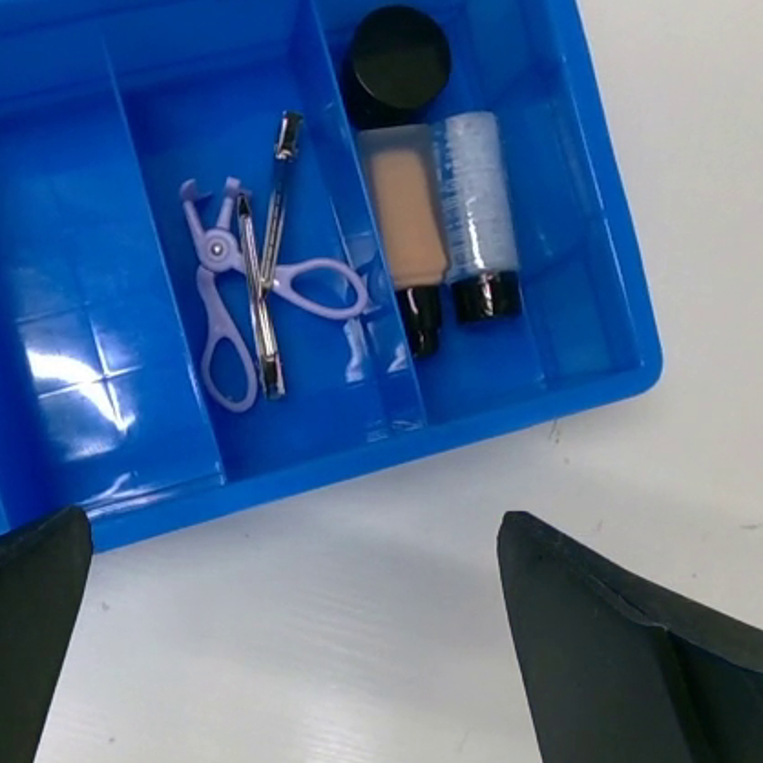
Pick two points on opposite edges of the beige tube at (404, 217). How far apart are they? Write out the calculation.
True size ≈ 9.9 cm
Endpoints: (393, 128), (423, 354)
Size in pixels = √((423 - 393)² + (354 - 128)²) = 228 px
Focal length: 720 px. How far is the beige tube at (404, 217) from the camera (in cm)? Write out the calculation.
Distance from the camera = focal length · true size / size in pixels = 720 · 9.9 / 228 = 31.3 cm
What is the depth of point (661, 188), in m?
0.362
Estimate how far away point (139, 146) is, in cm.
32.0
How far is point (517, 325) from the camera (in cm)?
34.6
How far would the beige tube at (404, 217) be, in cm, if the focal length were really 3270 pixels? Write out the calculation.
Distance from the camera = focal length · true size / size in pixels = 3270 · 9.9 / 228 = 142.0 cm
